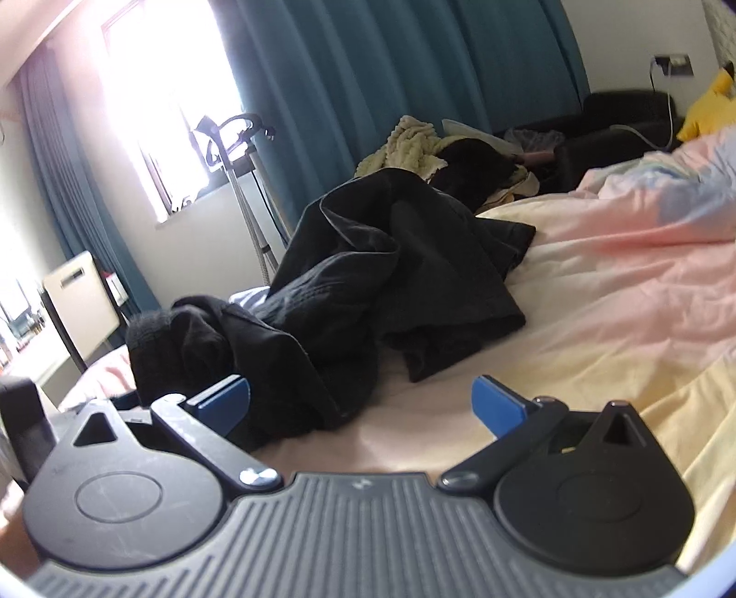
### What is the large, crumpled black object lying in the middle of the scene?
It is a dark fabric item that appears to be a garment.

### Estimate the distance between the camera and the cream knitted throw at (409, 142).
113.2 cm

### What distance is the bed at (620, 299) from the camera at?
26.6 cm

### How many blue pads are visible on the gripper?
Two blue pads are visible on the gripper.

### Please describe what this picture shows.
The picture shows a bedroom with teal curtains beside a bright window, a bed with pastel bedding and a crumpled dark fabric item on it, and a gripper in the foreground.

